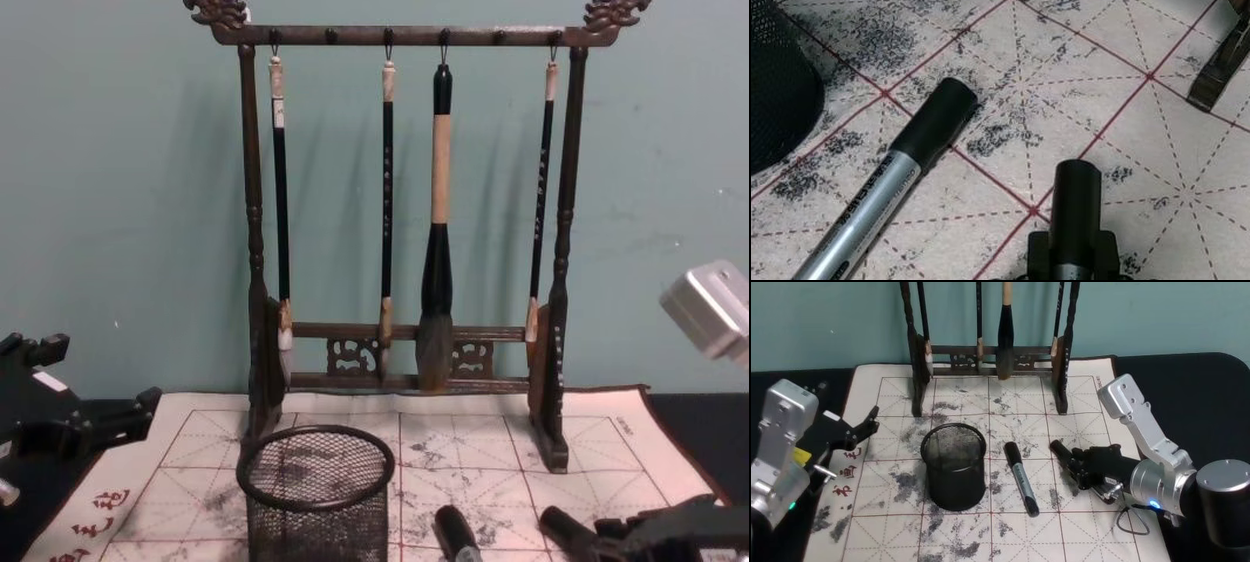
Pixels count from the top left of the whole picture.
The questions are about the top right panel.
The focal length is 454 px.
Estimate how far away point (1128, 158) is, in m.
0.22
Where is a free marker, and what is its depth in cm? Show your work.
Location: (870, 228)
Endpoints: (838, 217), (872, 243)
Size in the image = √((872 − 838)² + (243 − 217)²) = 43 px
Real size ≈ 1.7 cm
Distance = focal length × real size / size in the image = 454 × 1.7 / 43 = 17.9 cm
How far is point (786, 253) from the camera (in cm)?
18.3
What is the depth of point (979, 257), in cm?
18.5
